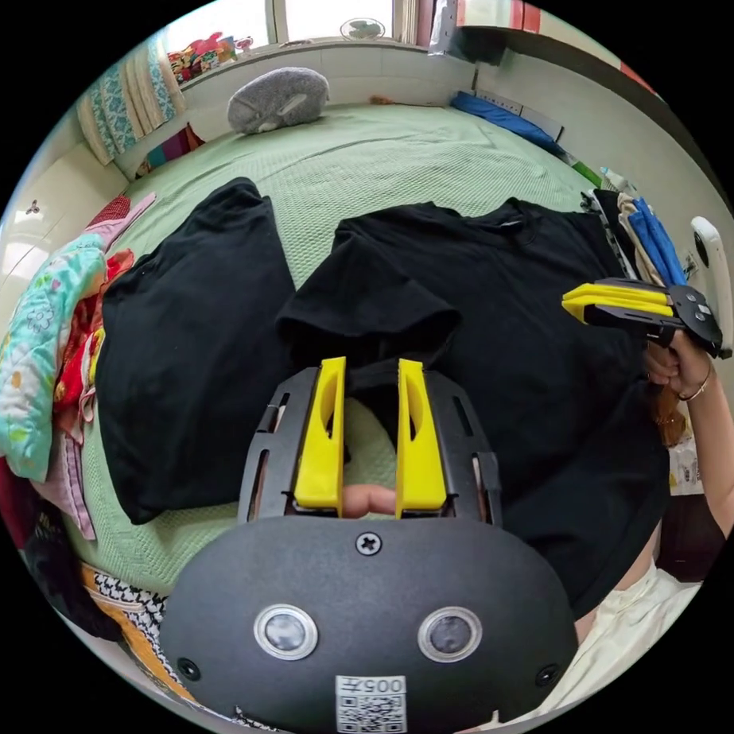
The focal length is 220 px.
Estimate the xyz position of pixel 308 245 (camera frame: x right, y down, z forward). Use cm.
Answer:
(-7.6, -15.8, 26.2)

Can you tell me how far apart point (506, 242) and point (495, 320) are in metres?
0.150

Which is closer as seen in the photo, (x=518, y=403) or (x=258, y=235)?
(x=518, y=403)

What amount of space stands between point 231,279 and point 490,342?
294 millimetres

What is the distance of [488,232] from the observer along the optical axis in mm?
268

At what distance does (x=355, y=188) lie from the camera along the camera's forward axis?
0.310 meters

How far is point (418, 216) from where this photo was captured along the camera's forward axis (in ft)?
0.860

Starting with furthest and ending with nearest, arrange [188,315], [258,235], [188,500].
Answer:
[258,235] > [188,315] > [188,500]

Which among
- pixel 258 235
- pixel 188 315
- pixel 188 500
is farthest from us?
pixel 258 235

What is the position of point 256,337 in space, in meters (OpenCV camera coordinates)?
(-0.102, -0.028, 0.192)

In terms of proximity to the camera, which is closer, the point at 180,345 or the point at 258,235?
the point at 180,345

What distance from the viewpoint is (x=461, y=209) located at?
0.302 m

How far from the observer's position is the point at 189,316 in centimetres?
19.4

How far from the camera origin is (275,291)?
212mm

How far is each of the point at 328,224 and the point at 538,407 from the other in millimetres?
351

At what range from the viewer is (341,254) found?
220 millimetres

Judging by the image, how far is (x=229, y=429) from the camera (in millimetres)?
168

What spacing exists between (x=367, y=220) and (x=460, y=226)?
0.129 metres

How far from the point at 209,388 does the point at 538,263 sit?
0.445 meters

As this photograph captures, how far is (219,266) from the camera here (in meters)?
0.220

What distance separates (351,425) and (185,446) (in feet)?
0.531

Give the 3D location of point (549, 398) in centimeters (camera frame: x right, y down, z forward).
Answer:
(20.3, 3.4, 19.9)

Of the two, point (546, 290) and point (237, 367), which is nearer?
point (237, 367)
